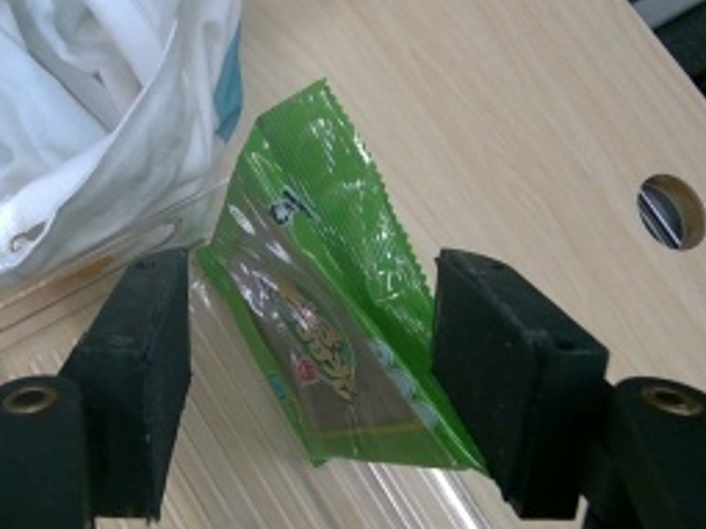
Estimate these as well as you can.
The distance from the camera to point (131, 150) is 0.19 meters.
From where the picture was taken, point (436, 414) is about 0.16 meters away.
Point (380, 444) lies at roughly 0.20 meters from the camera.
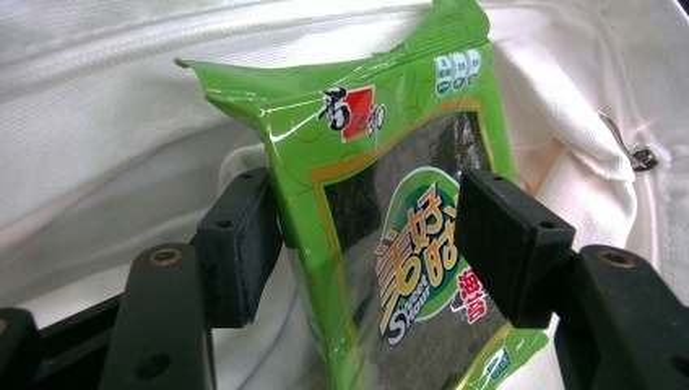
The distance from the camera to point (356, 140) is 0.09 meters.
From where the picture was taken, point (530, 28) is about 0.15 meters away.
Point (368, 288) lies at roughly 0.10 meters from the camera.
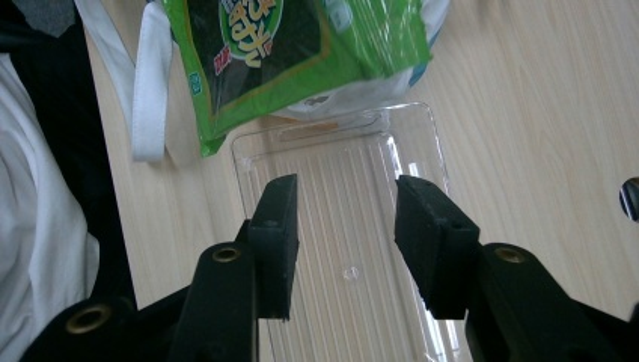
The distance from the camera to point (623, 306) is 0.33 meters.
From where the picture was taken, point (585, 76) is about 0.36 meters away.
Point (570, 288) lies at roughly 0.33 meters from the camera.
